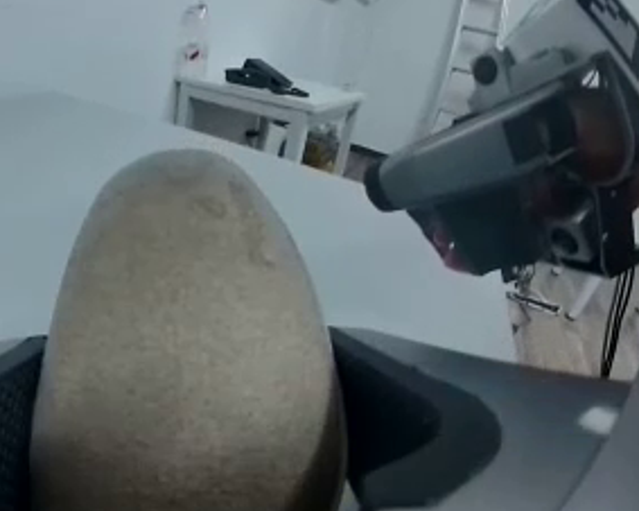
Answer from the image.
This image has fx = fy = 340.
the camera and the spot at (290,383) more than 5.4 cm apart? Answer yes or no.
yes
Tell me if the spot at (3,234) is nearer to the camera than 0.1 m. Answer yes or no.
no
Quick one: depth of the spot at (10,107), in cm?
45.2 cm
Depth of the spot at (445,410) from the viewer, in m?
0.066 m
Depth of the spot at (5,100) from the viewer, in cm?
48.2 cm
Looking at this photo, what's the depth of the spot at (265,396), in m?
0.070 m
